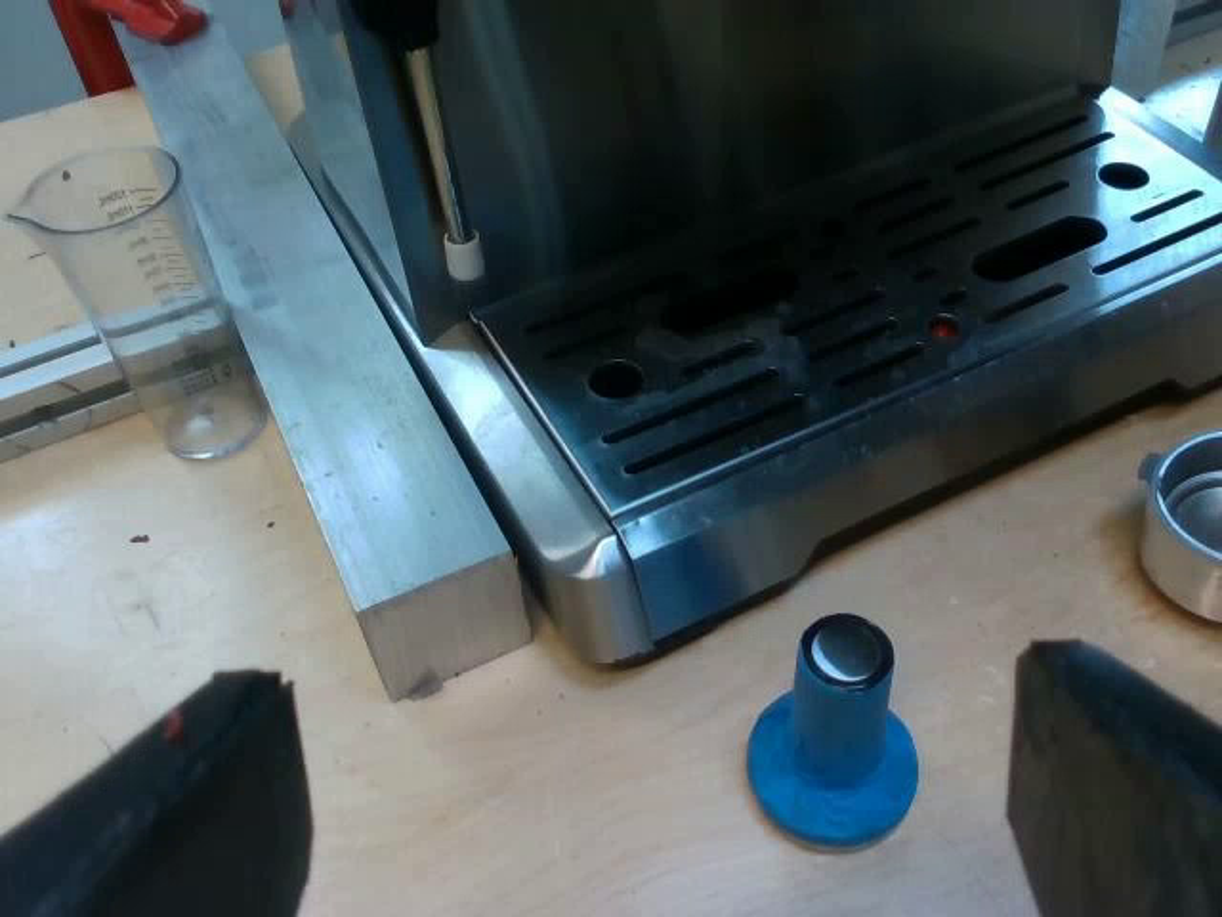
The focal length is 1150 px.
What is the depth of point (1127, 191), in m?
0.445
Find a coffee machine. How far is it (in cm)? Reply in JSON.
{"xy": [762, 115], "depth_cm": 42.7}
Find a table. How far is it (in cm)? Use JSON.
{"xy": [153, 574], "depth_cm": 42.5}
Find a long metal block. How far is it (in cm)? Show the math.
Position in the image: (323, 384)
Edge pixels: (254, 366), (381, 314)
Apparent span = sqrt((381 - 254)**2 + (366 - 314)**2) = 137 px
Physical span ~ 5.0 cm
Distance from the camera = focal length * physical span / apparent span = 1150 * 5.0 / 137 = 42.0 cm
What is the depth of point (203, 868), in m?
0.096
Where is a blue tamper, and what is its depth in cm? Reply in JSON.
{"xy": [833, 736], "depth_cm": 31.4}
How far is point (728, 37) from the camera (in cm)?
39.7
